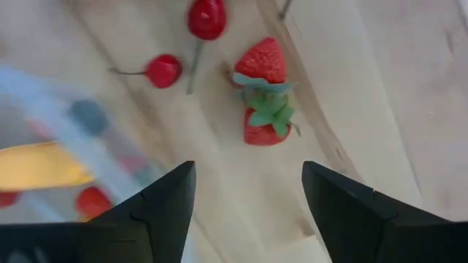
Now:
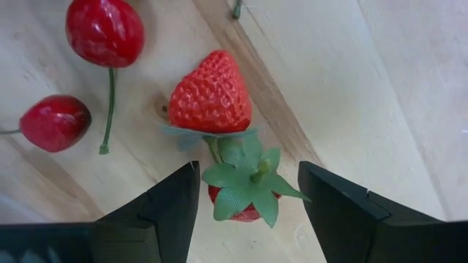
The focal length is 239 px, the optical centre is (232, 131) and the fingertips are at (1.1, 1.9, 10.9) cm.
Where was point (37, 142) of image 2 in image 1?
[154, 79]
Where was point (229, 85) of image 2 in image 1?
[277, 56]
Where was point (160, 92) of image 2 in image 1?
[225, 61]
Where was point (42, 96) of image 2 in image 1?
[158, 54]
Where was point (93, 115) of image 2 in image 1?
[180, 72]
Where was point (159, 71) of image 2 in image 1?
[227, 47]
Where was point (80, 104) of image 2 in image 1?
[179, 62]
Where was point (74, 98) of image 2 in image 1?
[174, 57]
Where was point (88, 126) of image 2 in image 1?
[181, 76]
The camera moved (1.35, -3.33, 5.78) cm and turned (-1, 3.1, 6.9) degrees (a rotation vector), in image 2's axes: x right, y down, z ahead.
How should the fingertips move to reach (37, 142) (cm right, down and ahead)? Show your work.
Match in image 1: (154, 79)
Lens distortion: small
With the camera's turn undone = (154, 79) rotated by (1, -3.1, -6.9) degrees = (133, 84)
Disparity in x = 133 - 37 = 96 px
Pixels from centre = 133 - 232 = -99 px
Depth = (focal length × move right - pixels from centre × move ahead) / disparity = (239 × 1.35 - (-99) × 5.78) / 96 = (322.65 - (-572.22)) / 96 = 894.87 / 96 = 9.3 cm
Right of the camera = (x - centre x) × depth / focal length = (37 - 232) × 9.3 / 239 = -7.6 cm
Down from the camera = (y - centre y) × depth / focal length = (142 - 131) × 9.3 / 239 = 0.4 cm
From the fingertips = (right, down, depth) - fingertips = (-7.6, 0.4, 9.3) - (1.1, 1.9, 10.9) = (-8.7, -1.5, -1.6) cm
Is that point where the fingertips would close? no
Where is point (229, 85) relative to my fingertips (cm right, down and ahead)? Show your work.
Match in image 1: (277, 56)
Lens distortion: small
With the camera's turn undone = (277, 56) rotated by (1, -3.1, -6.9) degrees = (254, 48)
Disparity in y = 48 - 85 = -37 px
Pixels from centre = 48 - 131 = -83 px
Depth = (focal length × move down - pixels from centre × move ahead) / disparity = (239 × (-3.33) - (-83) × 5.78) / (-37) = (-795.87 - (-479.74)) / (-37) = -316.13 / (-37) = 8.5 cm
Right of the camera = (x - centre x) × depth / focal length = (229 - 232) × 8.5 / 239 = -0.1 cm
Down from the camera = (y - centre y) × depth / focal length = (85 - 131) × 8.5 / 239 = -1.6 cm
From the fingertips = (right, down, depth) - fingertips = (-0.1, -1.6, 8.5) - (1.1, 1.9, 10.9) = (-1.2, -3.5, -2.4) cm
Is that point where the fingertips would close? no
